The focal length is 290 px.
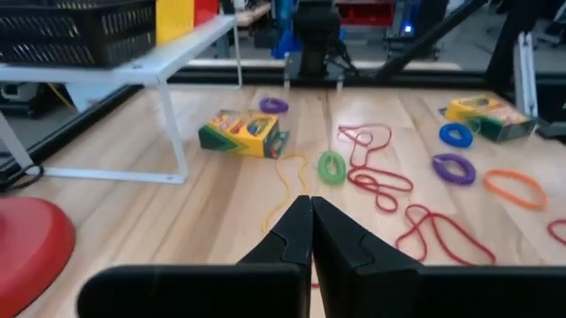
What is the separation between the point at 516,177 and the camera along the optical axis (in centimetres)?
34.7

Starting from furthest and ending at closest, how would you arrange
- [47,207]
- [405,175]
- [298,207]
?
[405,175] > [47,207] > [298,207]

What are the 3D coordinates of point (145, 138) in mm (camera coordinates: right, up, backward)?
(-213, 36, -435)

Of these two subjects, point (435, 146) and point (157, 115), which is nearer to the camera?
point (435, 146)

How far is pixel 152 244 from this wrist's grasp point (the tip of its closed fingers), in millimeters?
222

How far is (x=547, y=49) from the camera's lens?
317.4 cm

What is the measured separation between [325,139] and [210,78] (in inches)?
12.66

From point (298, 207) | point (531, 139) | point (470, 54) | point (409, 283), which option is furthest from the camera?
point (470, 54)

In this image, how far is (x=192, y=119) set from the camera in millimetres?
483

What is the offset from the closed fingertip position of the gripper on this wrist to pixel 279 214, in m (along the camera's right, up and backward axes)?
(-0.017, -0.036, -0.193)

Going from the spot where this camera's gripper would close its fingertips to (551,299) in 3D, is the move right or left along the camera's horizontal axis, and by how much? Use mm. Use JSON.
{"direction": "right", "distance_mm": 23}

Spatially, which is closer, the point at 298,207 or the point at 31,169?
the point at 298,207

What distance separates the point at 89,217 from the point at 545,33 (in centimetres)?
463.1

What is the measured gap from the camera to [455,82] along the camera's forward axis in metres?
0.571

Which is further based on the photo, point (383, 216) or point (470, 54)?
point (470, 54)

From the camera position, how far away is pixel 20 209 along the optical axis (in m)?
0.273

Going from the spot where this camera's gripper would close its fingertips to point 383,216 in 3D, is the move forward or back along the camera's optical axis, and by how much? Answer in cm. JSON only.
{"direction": "forward", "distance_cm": 18.8}

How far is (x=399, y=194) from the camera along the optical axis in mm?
324

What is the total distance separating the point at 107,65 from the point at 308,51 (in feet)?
1.270

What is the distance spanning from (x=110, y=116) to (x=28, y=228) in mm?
292

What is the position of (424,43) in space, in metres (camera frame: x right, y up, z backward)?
(0.271, 0.230, -0.555)

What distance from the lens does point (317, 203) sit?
0.322 ft

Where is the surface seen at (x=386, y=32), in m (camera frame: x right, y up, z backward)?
(1.232, 1.583, -3.480)

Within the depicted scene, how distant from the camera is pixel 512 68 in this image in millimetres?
538

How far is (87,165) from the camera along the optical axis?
1.247ft

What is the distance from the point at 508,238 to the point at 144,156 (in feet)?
1.420

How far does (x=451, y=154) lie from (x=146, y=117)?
47.7 centimetres
